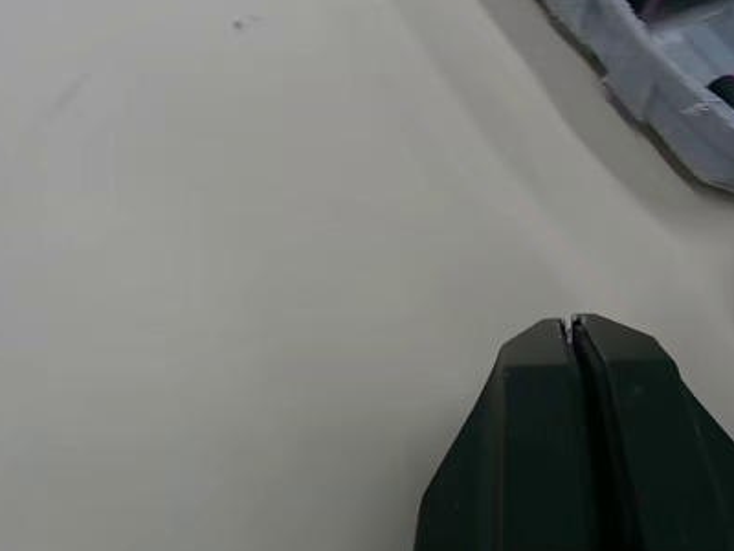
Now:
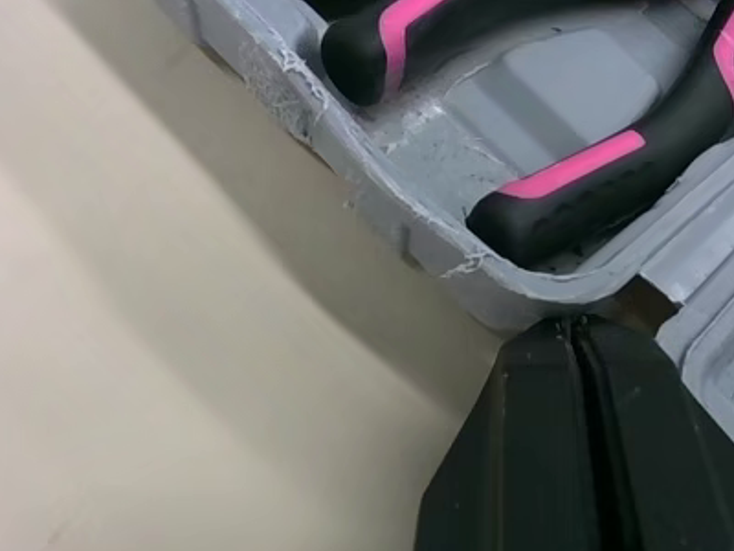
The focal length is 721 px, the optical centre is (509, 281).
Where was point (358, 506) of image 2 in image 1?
[589, 274]
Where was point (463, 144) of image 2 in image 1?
[696, 58]
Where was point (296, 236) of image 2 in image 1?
[563, 98]
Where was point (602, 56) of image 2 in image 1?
out of view
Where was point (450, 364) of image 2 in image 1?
[667, 204]
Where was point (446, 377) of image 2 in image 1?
[663, 212]
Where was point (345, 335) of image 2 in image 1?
[592, 167]
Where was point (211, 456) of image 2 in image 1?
[491, 217]
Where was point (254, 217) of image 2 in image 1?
[534, 81]
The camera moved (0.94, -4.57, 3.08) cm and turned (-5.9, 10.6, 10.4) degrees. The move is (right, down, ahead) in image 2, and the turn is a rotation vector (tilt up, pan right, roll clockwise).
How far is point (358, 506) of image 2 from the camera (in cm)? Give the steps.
Same point in image 1: (589, 274)
Lens distortion: small
With the camera's turn undone = (589, 274) rotated by (5.9, -10.6, -10.4) degrees = (447, 197)
Disparity in y = 197 - 506 = -309 px
Pixels from centre = 197 - 281 = -84 px
Depth = (focal length · move down - pixels from centre · move ahead) / disparity = (721 · (-4.57) - (-84) · 3.08) / (-309) = (-3294.97 - (-258.72)) / (-309) = -3036.25 / (-309) = 9.8 cm
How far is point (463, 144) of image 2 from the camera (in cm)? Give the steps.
Same point in image 1: (696, 58)
Lens distortion: small
With the camera's turn undone = (696, 58) rotated by (5.9, -10.6, -10.4) degrees = (514, -38)
Disparity in y = -38 - 144 = -182 px
Pixels from centre = -38 - 281 = -319 px
Depth = (focal length · move down - pixels from centre · move ahead) / disparity = (721 · (-4.57) - (-319) · 3.08) / (-182) = (-3294.97 - (-982.52)) / (-182) = -2312.45 / (-182) = 12.7 cm
